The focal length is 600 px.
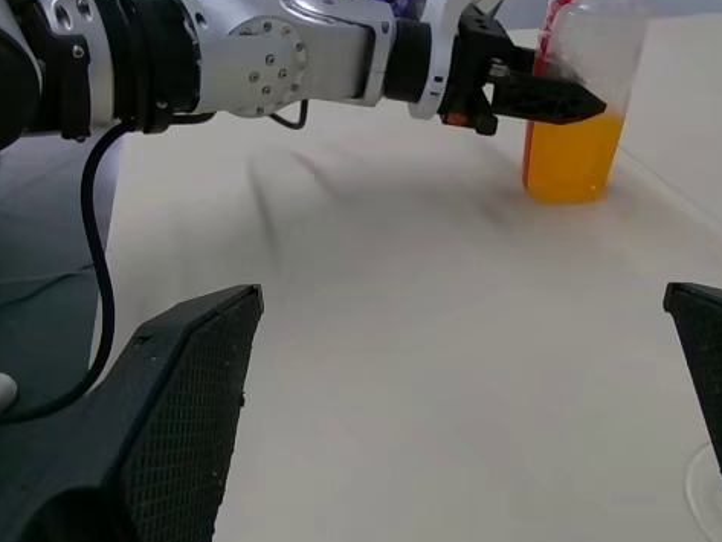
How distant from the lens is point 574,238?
0.389 m

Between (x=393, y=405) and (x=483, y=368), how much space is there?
5.1 centimetres

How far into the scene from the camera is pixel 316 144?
0.500 meters

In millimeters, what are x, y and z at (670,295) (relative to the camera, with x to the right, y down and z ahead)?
(54, 4, 101)

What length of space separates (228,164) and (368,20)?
0.639 feet

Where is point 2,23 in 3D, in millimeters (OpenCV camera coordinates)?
(-138, -95, 238)

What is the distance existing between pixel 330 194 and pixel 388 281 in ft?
0.345

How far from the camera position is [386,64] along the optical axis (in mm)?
339

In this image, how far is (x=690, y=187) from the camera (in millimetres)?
432

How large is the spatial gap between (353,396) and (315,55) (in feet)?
0.592

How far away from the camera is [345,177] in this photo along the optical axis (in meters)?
0.456

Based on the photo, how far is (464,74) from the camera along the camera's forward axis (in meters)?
0.342

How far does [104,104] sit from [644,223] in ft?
1.106

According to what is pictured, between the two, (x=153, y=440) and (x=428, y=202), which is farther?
(x=428, y=202)

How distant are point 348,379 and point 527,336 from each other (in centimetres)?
9.8

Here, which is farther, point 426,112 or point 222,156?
point 222,156

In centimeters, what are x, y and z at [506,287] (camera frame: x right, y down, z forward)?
(8.7, 1.0, 35.5)

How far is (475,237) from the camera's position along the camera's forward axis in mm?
395

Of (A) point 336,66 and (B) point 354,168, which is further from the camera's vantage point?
(B) point 354,168

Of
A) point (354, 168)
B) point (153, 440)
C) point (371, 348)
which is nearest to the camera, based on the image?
point (153, 440)

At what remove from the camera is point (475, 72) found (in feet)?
1.122

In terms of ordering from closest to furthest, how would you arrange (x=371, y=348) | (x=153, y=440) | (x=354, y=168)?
1. (x=153, y=440)
2. (x=371, y=348)
3. (x=354, y=168)

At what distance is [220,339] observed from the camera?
0.285 ft
